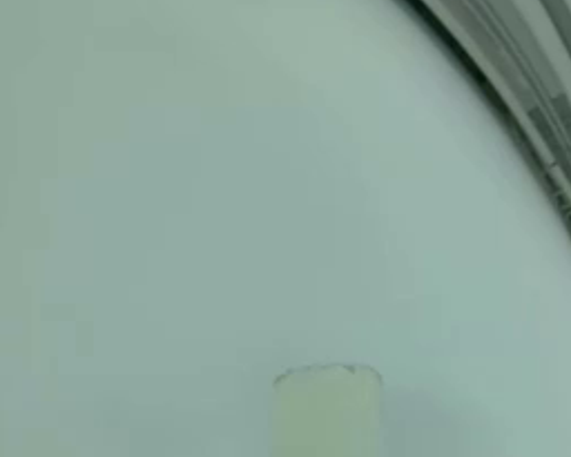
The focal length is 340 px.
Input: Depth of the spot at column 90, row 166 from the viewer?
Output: 27.5 cm
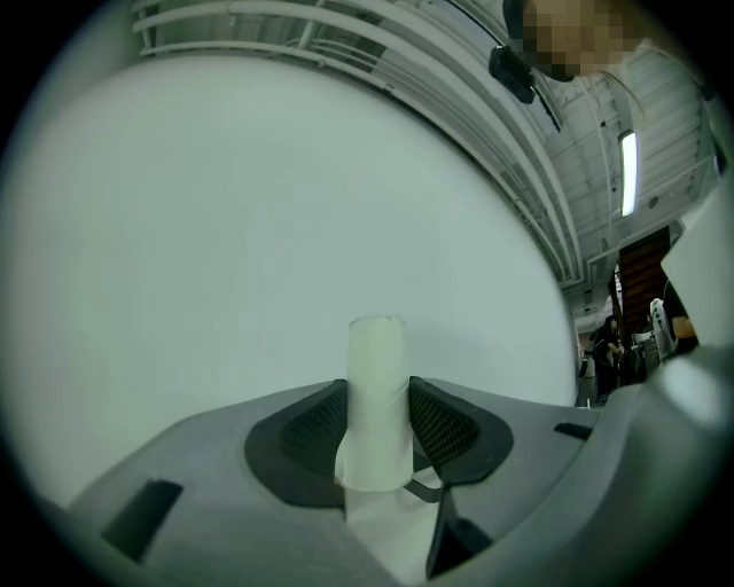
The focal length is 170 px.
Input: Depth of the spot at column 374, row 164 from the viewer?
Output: 47.9 cm
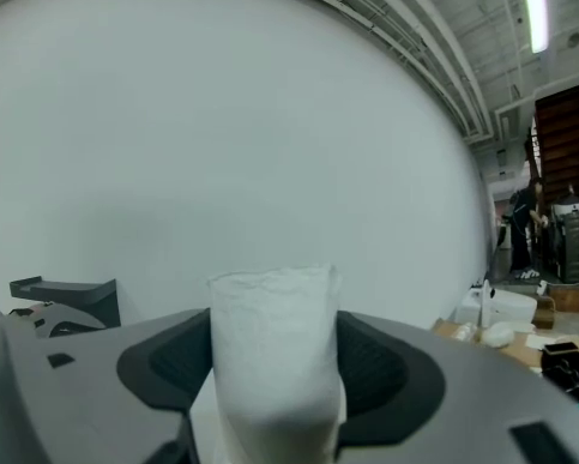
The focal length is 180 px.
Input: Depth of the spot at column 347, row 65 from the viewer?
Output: 65.7 cm
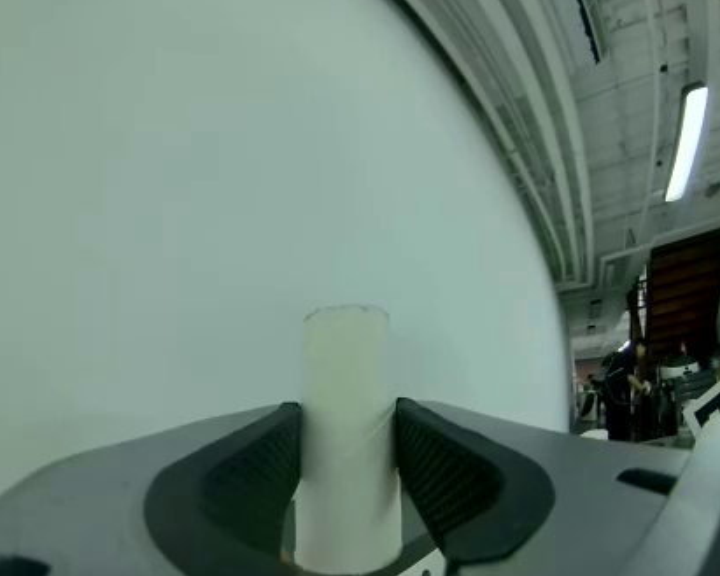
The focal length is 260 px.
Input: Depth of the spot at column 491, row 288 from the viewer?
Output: 82.9 cm
